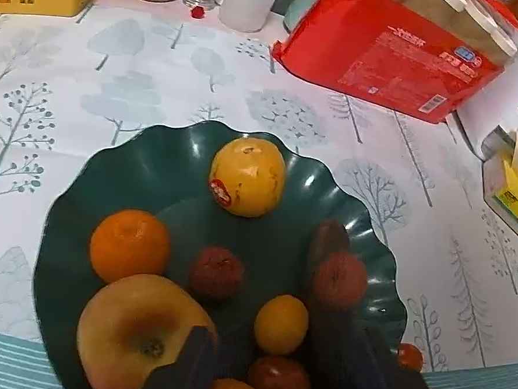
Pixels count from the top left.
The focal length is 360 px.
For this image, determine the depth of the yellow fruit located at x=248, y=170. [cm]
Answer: It's roughly 21.7 centimetres from the lens.
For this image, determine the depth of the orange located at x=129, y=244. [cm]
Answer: It's roughly 17.5 centimetres from the lens.
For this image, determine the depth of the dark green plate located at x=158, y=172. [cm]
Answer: It's roughly 23.4 centimetres from the lens.
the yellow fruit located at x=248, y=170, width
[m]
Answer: 0.048 metres or so.
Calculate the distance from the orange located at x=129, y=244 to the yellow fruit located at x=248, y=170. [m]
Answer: It's about 0.085 metres.
